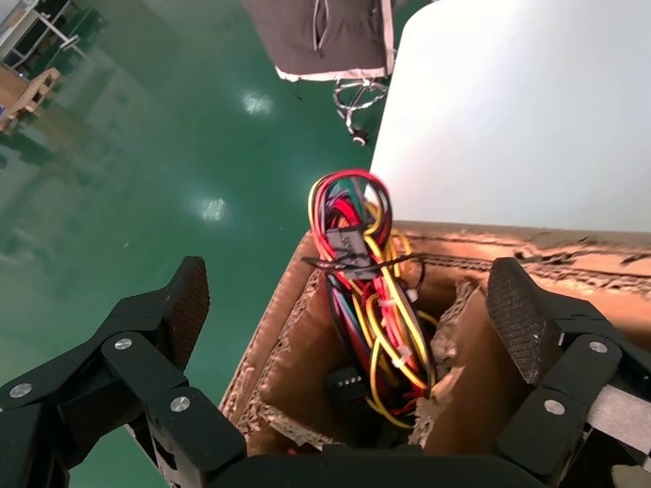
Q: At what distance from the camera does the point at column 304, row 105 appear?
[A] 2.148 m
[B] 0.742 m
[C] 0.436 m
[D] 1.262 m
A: A
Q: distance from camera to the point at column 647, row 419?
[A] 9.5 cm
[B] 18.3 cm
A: A
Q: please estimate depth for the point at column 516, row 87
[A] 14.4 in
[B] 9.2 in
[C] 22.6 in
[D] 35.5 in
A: C
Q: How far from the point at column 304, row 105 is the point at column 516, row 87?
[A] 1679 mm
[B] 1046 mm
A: A
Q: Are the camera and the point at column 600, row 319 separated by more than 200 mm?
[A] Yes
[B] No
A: B
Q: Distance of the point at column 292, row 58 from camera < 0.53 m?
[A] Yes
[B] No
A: B
